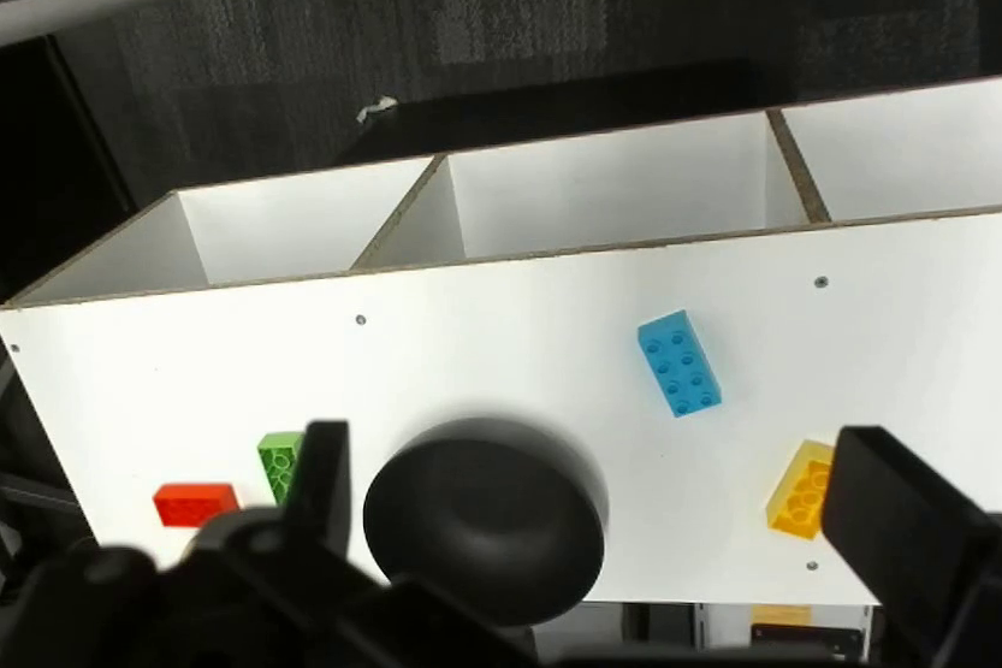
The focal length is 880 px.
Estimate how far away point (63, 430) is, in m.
0.753
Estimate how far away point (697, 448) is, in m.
0.617
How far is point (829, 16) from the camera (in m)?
1.117
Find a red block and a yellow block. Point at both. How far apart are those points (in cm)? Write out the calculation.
Red block: pixel (188, 502), depth ≈ 73.5 cm
Yellow block: pixel (802, 484), depth ≈ 59.1 cm
Gap across the image ≈ 45.1 cm
Depth gap = 73.5 - 59.1 = 14.4 cm
Straight-line distance = sqrt(gap across the image^2 + depth gap^2) = sqrt(45.1^2 + 14.4^2) = 47.3 cm
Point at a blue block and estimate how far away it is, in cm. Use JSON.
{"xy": [669, 343], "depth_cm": 54.9}
